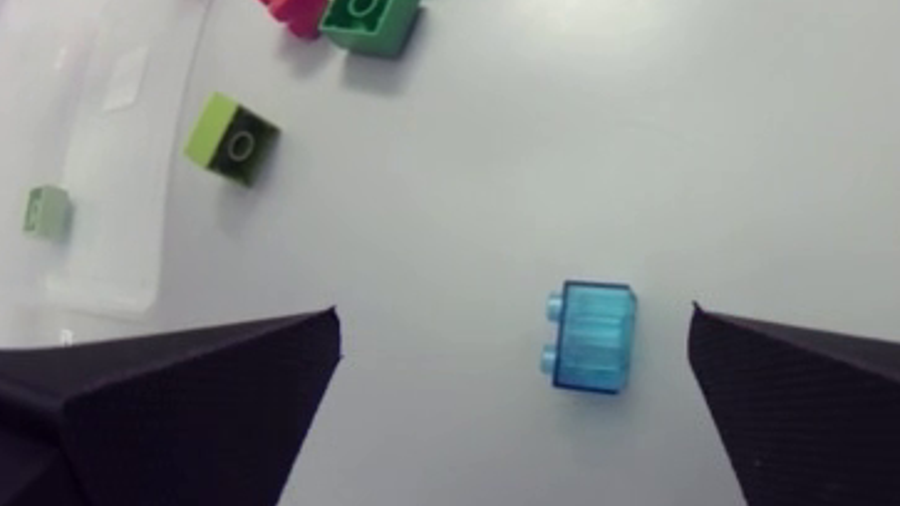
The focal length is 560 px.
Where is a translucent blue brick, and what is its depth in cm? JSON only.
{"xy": [591, 343], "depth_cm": 15.3}
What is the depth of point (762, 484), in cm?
7.4
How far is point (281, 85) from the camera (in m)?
0.249
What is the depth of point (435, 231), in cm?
20.7
